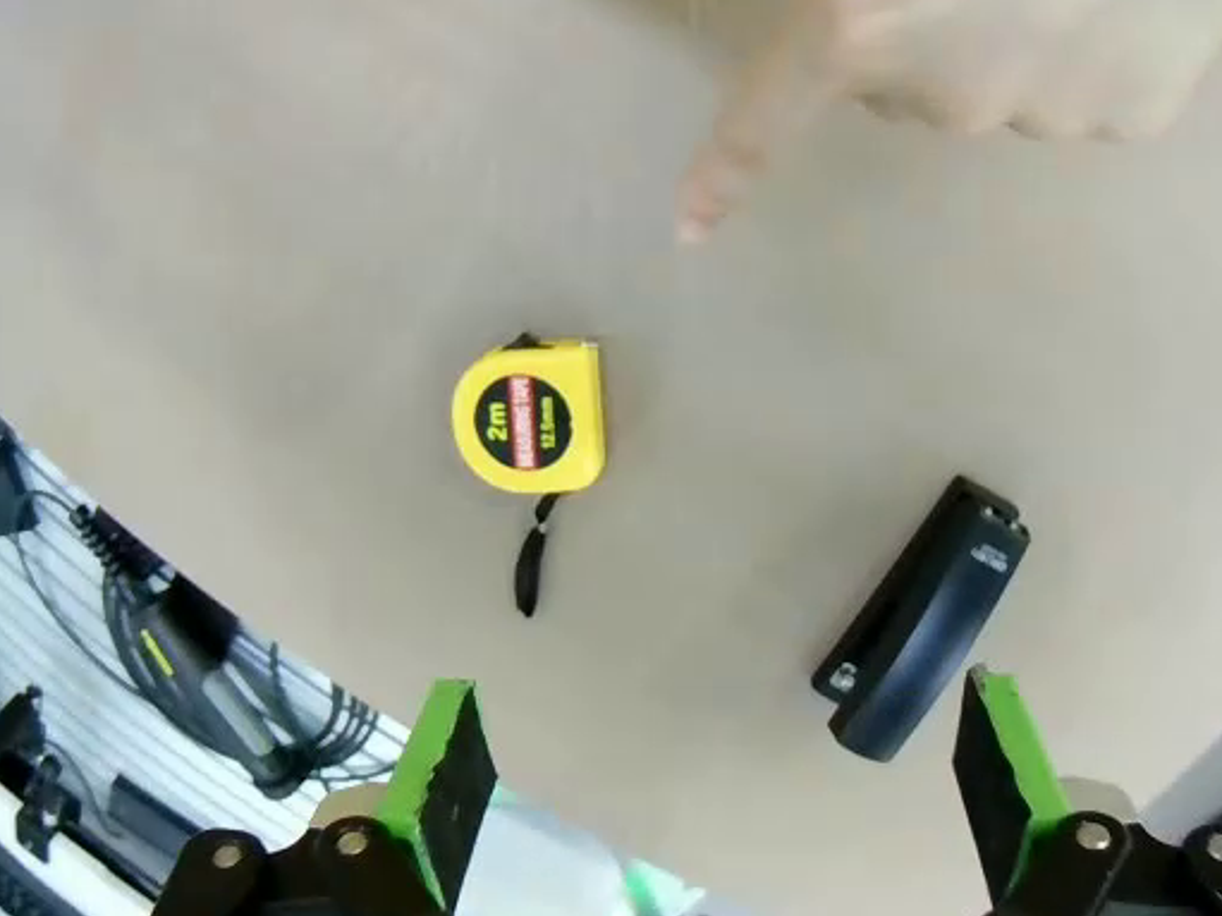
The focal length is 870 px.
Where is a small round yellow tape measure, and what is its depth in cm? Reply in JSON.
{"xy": [529, 422], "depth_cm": 32.6}
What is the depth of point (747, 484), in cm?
35.3
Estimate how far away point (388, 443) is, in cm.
35.3
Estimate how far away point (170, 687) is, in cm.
57.9
